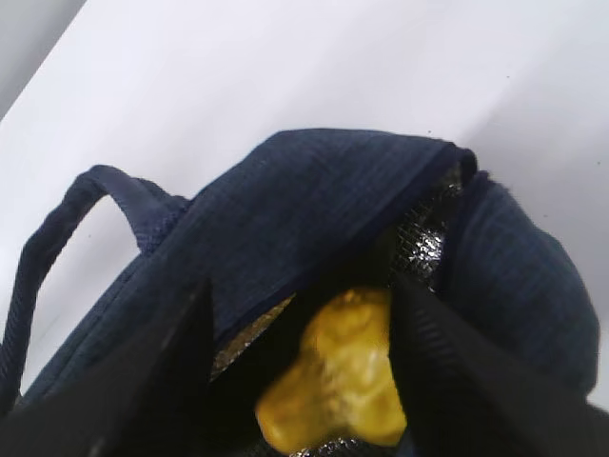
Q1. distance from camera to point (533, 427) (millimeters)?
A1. 61 millimeters

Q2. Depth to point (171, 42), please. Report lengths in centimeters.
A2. 45.6 centimeters

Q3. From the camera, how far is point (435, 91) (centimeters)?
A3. 31.4 centimeters

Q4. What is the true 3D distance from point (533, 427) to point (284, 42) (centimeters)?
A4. 37.1 centimeters

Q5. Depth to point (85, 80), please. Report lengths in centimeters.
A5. 50.9 centimeters

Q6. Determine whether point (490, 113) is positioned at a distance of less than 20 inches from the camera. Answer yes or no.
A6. yes

